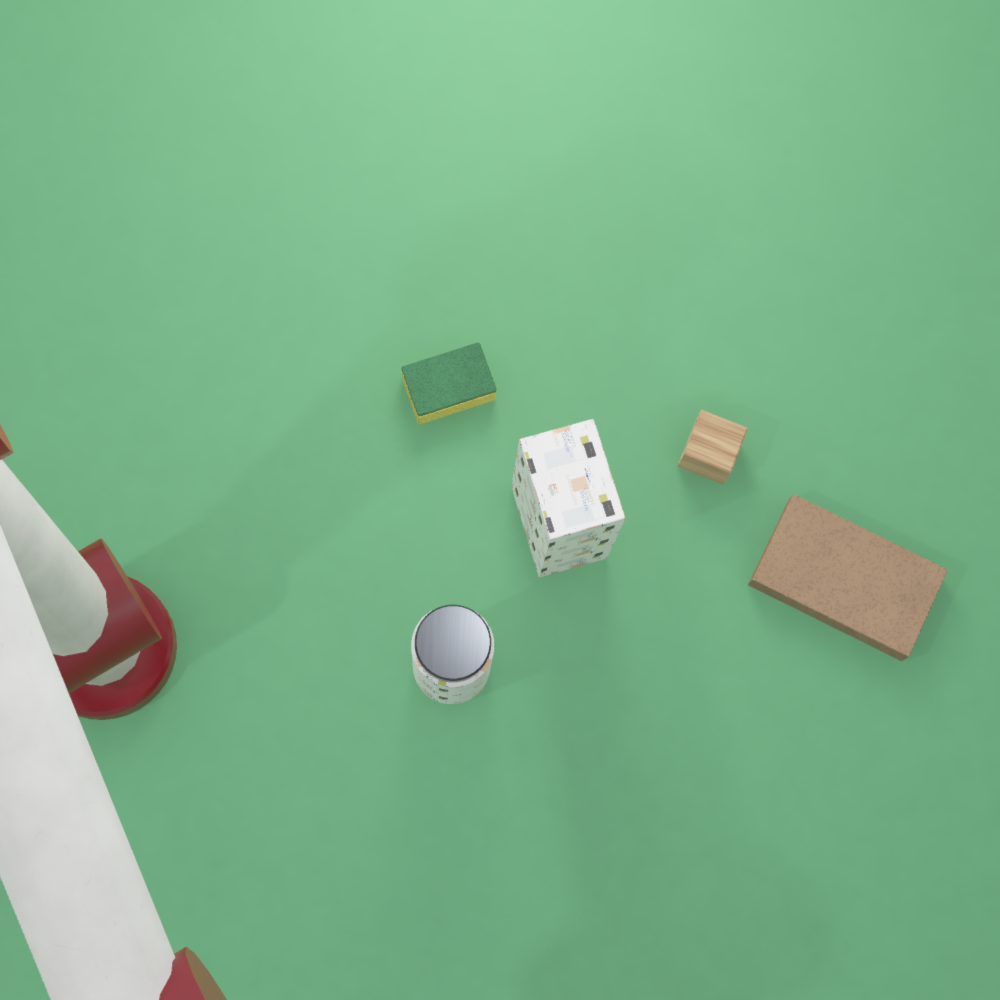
Q1. What's the camera's distance to the sponge at pixel (448, 383)? (Unit: feet)
A1. Around 5.9 ft.

Q2. what is distance of the jar at pixel (452, 653) to the camera
(Unit: feet)
A2. 5.3 ft from the camera.

Q3. Depth to the box at pixel (848, 577), please. (Unit: feet)
A3. It's about 5.8 ft away.

Q4. the depth at the surface at (848, 594)? (Unit: feet)
A4. Maybe 5.8 ft.

Q5. Guess how far the surface at (771, 329) is from the lens. (Unit: feet)
A5. It's 6.1 ft away.

Q6. How far into the scene is the surface at (108, 691), counting from the camera? (Unit: feet)
A6. Looks like 5.6 ft.

Q7. Depth estimate for the surface at (474, 93), please. (Unit: feet)
A7. Approximately 6.2 ft.

